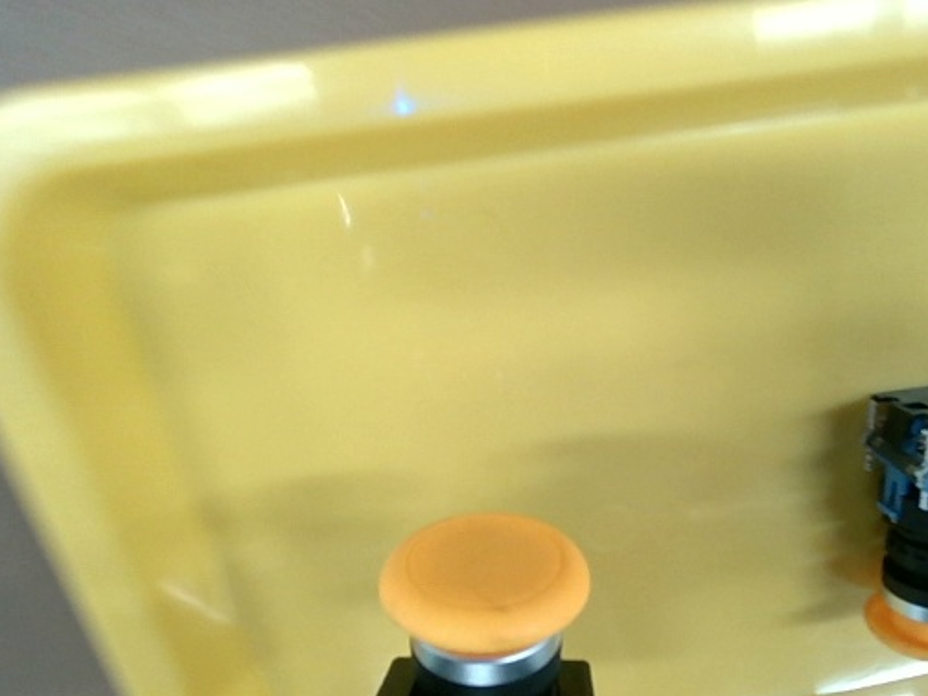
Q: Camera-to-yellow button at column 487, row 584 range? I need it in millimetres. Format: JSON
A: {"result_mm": 131}
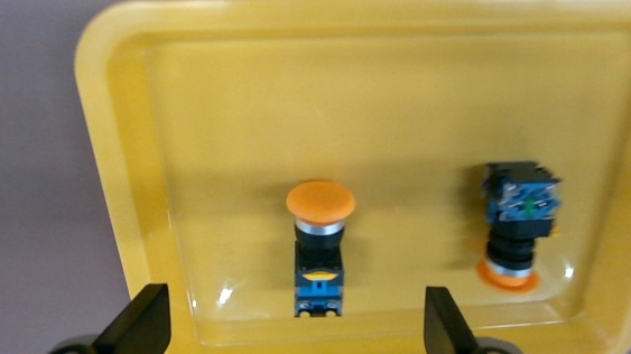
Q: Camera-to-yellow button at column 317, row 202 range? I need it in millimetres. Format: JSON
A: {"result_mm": 246}
